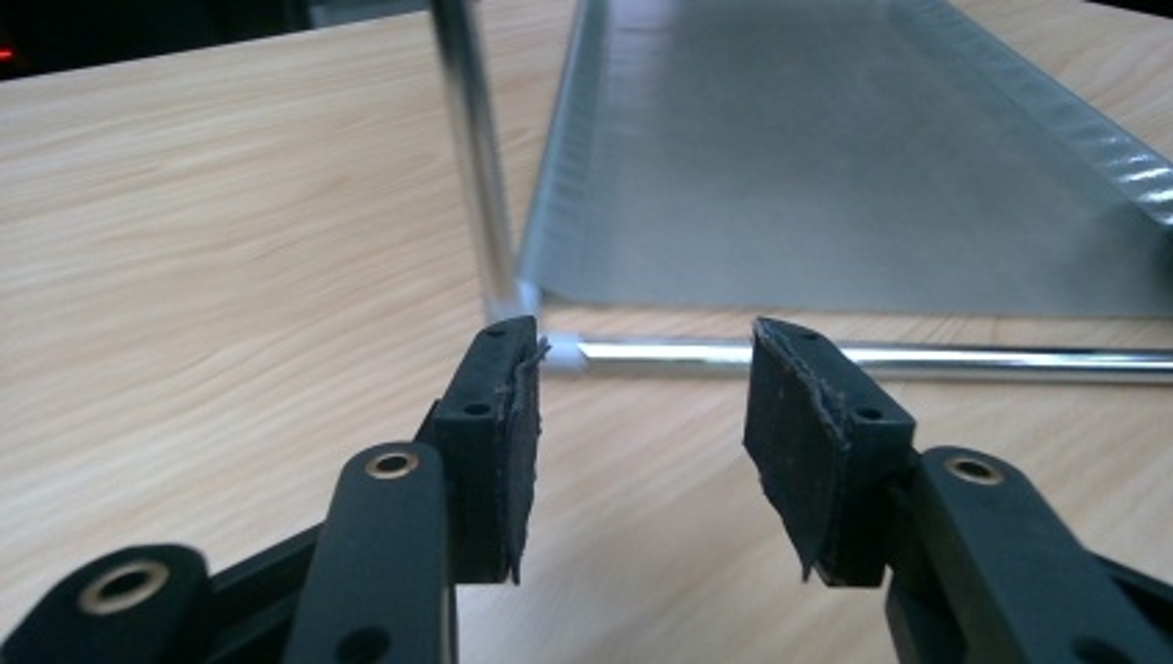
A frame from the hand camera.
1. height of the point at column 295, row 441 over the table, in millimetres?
0 mm
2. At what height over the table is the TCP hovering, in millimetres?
52 mm
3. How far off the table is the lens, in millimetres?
136 mm
